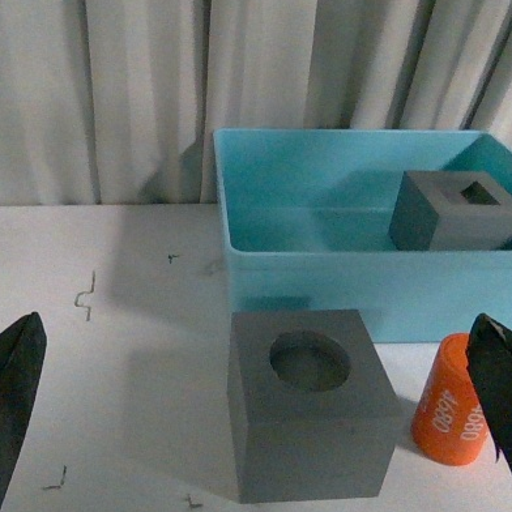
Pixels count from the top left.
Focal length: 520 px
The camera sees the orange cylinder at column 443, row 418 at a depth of 0.332 m.
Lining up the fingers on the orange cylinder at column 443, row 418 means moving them 0.149 m right and 0.213 m down.
